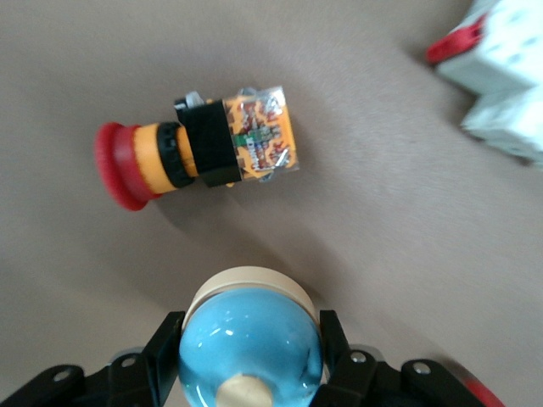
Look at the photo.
Operator: What's the z-distance of the rounded bell seen at <250, 347> from the camera? (in centimetres)
Robot: Around 11.3 cm.
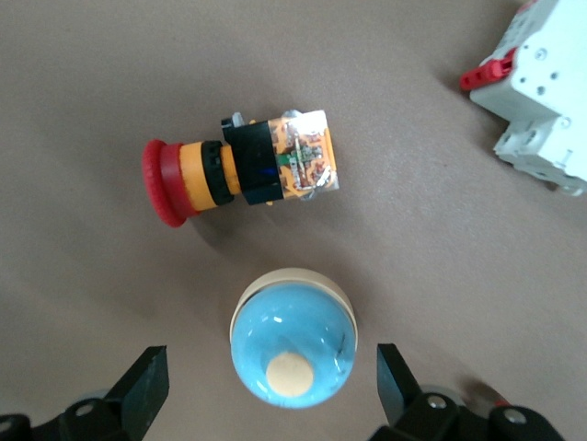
Operator: What's the z-distance of the spot at <171, 166> from the camera? (in centimetres)
Robot: Around 14.1 cm.
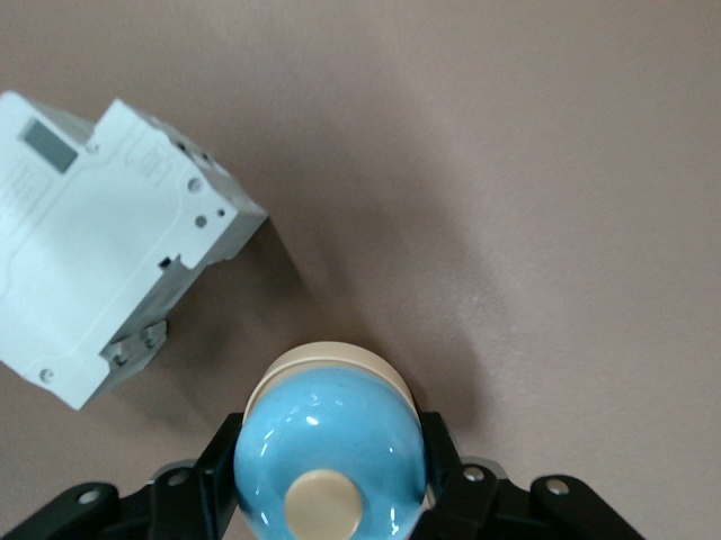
Operator: What's the z-distance of the white breaker seen at <101, 248> from the camera? (in centimetres)
Robot: Around 11.4 cm.
